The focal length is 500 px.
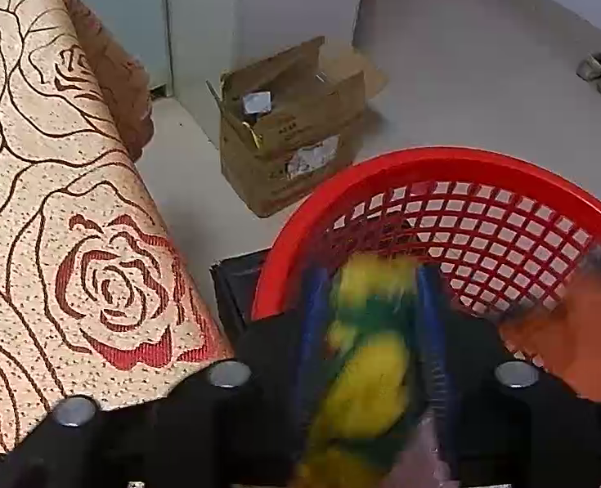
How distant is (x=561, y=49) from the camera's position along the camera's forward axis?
1543mm

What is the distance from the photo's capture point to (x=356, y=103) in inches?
37.59

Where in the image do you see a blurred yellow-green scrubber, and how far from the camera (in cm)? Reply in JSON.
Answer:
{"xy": [366, 383], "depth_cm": 10.0}

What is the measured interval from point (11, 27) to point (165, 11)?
830mm

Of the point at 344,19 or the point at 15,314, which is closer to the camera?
the point at 15,314

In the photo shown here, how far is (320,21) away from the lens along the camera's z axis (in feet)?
3.128

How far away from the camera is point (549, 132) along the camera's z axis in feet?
4.169

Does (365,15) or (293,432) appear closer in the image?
(293,432)

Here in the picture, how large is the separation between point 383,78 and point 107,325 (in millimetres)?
896

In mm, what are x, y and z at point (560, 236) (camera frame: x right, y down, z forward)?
(143, 0, 254)

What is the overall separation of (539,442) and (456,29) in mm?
1719

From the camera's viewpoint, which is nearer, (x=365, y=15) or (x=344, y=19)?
(x=344, y=19)

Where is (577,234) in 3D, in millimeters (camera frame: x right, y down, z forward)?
(149, -1, 245)

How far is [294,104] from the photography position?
2.949 feet

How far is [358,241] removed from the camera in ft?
0.827

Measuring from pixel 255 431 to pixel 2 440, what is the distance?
123mm

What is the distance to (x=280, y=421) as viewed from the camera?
0.079m

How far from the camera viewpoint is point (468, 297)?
0.312 meters
